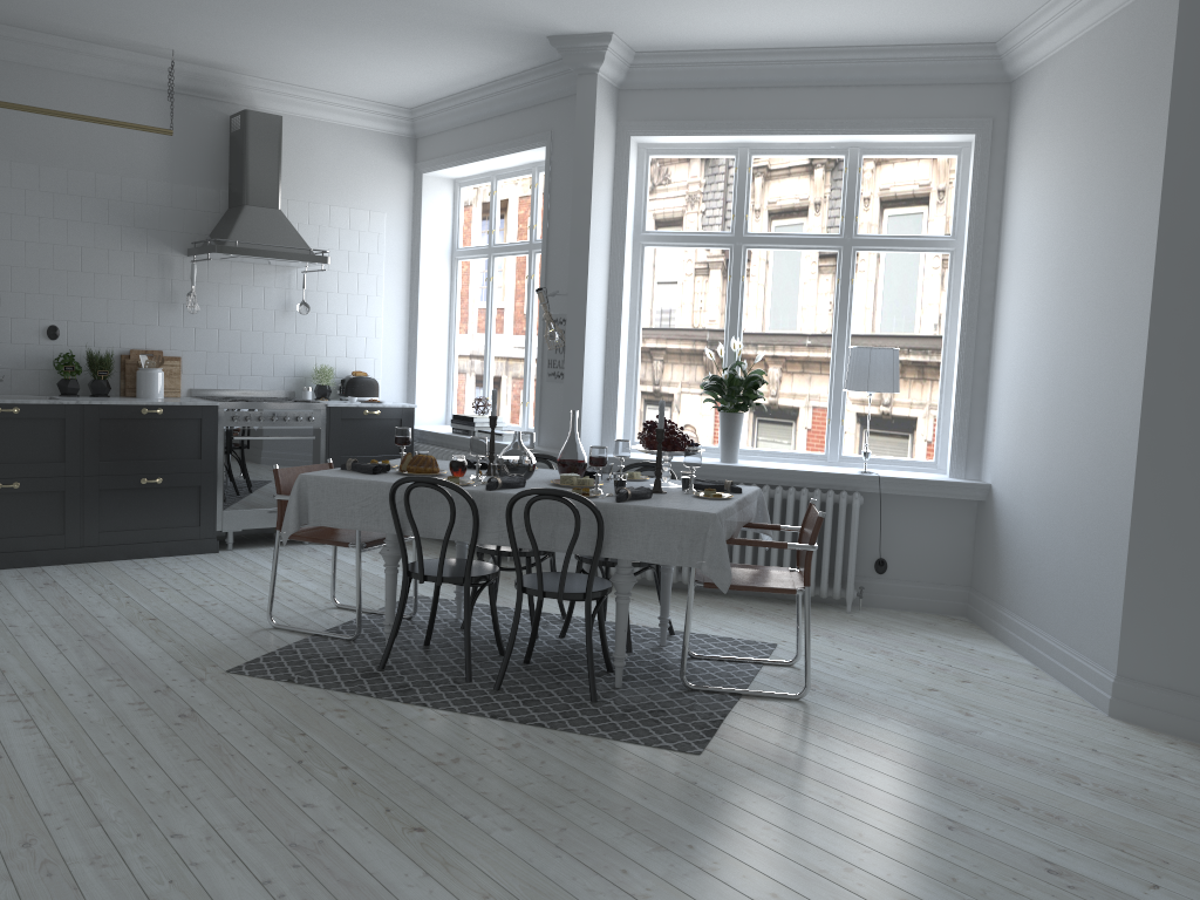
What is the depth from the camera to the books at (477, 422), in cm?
785.7
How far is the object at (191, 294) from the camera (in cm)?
735.1
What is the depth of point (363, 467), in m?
5.053
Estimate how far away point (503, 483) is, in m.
4.705
